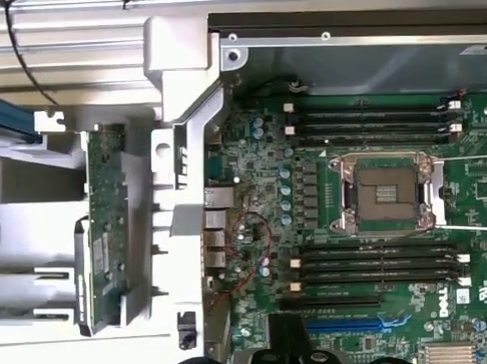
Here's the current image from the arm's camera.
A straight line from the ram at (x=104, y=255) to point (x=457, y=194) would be 312mm long.
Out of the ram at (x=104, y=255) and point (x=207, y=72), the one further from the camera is the ram at (x=104, y=255).
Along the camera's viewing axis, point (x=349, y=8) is 374mm out.
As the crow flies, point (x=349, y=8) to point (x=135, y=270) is 321mm.
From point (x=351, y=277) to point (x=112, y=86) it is 289mm.
